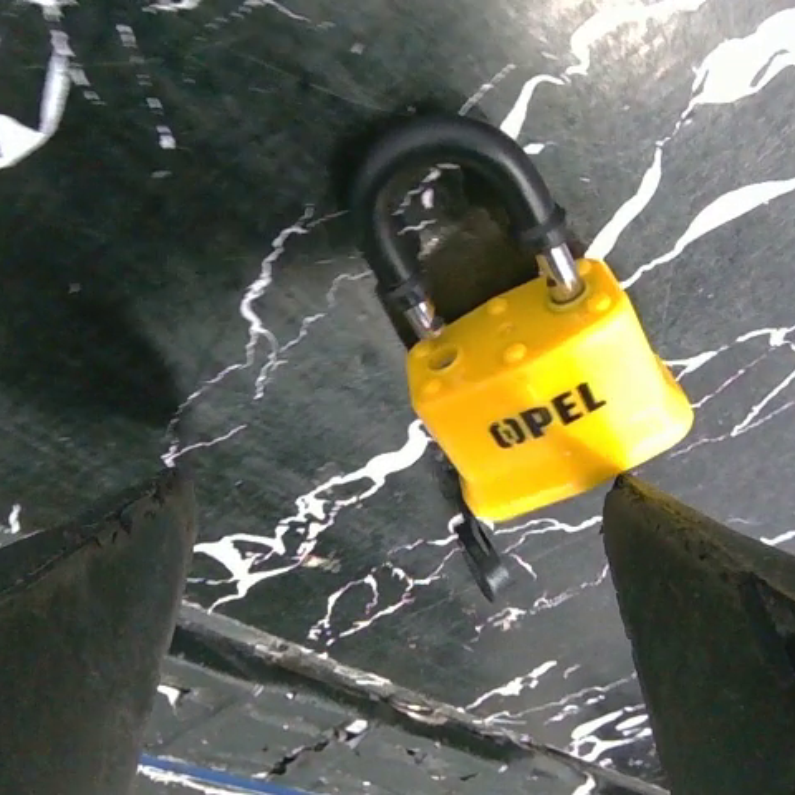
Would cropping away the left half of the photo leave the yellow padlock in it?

Yes

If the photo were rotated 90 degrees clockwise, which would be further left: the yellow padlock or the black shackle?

The yellow padlock

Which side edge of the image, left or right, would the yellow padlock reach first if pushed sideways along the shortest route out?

Right

